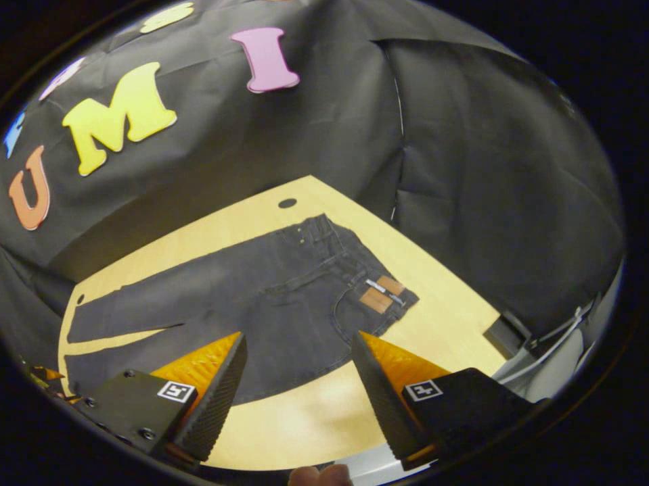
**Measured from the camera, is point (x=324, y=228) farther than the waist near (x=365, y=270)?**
yep

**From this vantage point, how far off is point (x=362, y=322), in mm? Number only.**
285

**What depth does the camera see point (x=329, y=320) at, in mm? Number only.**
296

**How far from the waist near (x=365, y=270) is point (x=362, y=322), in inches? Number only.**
4.0

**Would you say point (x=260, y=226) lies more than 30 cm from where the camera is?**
yep

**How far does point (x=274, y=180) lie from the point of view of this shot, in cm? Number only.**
62.1

